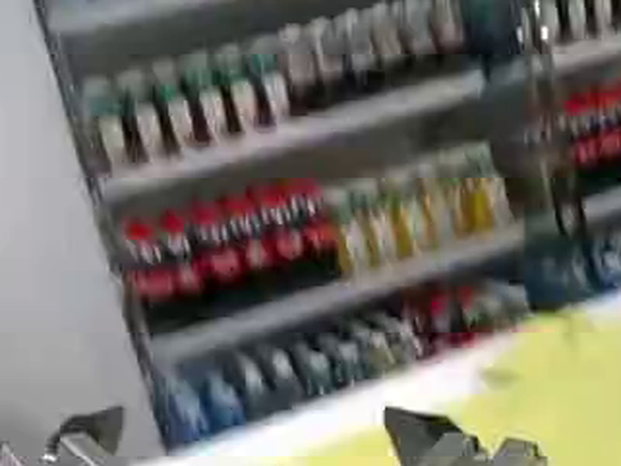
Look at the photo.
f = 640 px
Input: Length of the straight line joining the surface at x=51, y=130 and the surface at x=221, y=182 (meters)? Round it.
Output: 0.5
Input: What is the distance between the surface at x=312, y=186 and the surface at x=382, y=443, measured point to point (meters)? Round it.
Output: 0.9
Input: Between the surface at x=281, y=258 and the surface at x=60, y=277, what's the distance (meters)? Round it.
Output: 0.7
